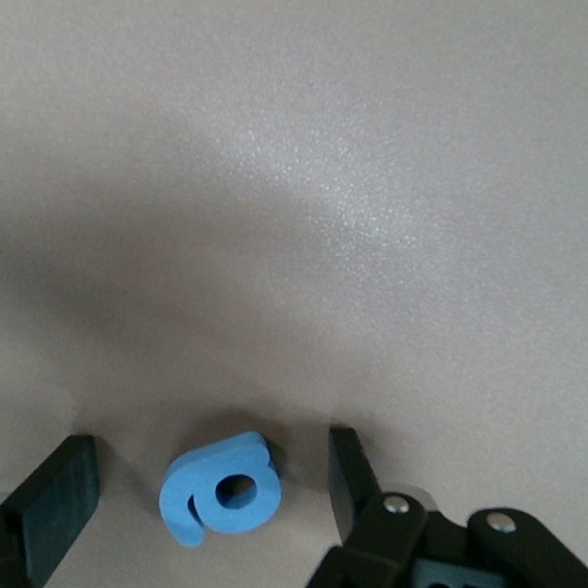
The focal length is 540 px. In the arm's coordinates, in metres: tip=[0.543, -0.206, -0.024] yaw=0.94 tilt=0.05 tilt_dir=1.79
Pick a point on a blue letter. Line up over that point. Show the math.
Blue letter: at (220, 491)
Where the gripper would land: (211, 470)
Offset right in the image ≈ 0.003 m
Offset up in the image ≈ 0.003 m
Image right, in the arm's axes = (cos(yaw), sin(yaw)) = (cos(0.94), sin(0.94)) = (0.590, 0.808)
Image up, in the arm's axes = (-sin(yaw), cos(yaw)) = (-0.808, 0.590)
Move = offset right × image right + offset up × image up = 0.003 × (0.590, 0.808) + 0.003 × (-0.808, 0.590) = (-0.001, 0.004) m
New position = tip + move = (0.543, -0.206) + (-0.001, 0.004) = (0.542, -0.202) m
Distance to move = √((-0.001)² + 0.004²) = 0.004 m
Lined up before the move (within 0.02 m)? 0.004 < 0.02, so yes
